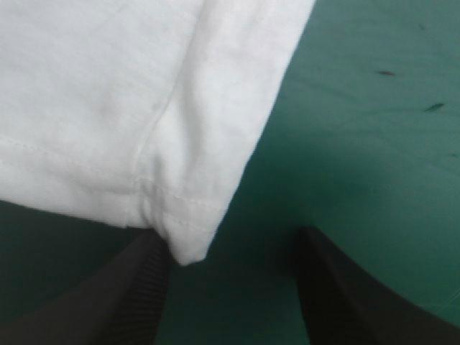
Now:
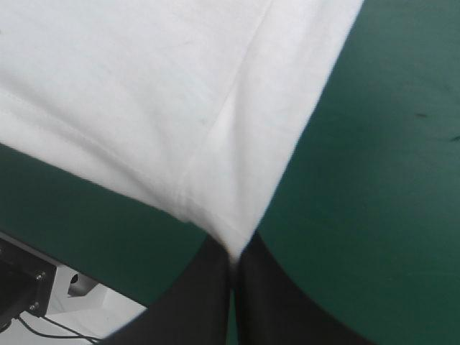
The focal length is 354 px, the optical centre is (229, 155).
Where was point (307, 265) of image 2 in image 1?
[235, 314]
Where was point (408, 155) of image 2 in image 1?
[380, 134]
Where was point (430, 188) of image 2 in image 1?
[410, 184]
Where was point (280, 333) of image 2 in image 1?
on the gripper
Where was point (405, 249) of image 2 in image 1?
[375, 276]
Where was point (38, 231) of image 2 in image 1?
out of view
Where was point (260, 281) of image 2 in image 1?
on the gripper
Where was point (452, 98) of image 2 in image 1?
[445, 40]
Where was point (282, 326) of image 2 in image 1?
on the gripper
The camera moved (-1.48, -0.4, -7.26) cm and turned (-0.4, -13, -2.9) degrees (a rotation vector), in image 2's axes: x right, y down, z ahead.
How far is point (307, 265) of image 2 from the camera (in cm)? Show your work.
In image 1: (235, 314)
Lens distortion: small
Without the rotation = (235, 314) rotated by (0.4, 13, 2.9) degrees = (309, 318)
Disparity in y = 318 − 265 = 53 px
Pixels from centre = 318 − 155 = 163 px
Depth = (focal length × move down − pixels from centre × move ahead) ÷ disparity = (354 × (-0.4) − 163 × (-7.26)) ÷ 53 = (-141.6 − (-1183.38)) ÷ 53 = 1041.78 ÷ 53 = 19.7 cm
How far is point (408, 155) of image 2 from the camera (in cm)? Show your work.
In image 1: (380, 134)
Lens distortion: small
Without the rotation = (380, 134) rotated by (0.4, 13, 2.9) degrees = (488, 139)
Disparity in x = 488 − 408 = 80 px
Pixels from centre = 488 − 229 = 259 px
Depth = (focal length × move right − pixels from centre × move ahead) ÷ disparity = (354 × (-1.48) − 259 × (-7.26)) ÷ 80 = (-523.92 − (-1880.34)) ÷ 80 = 1356.42 ÷ 80 = 17.0 cm
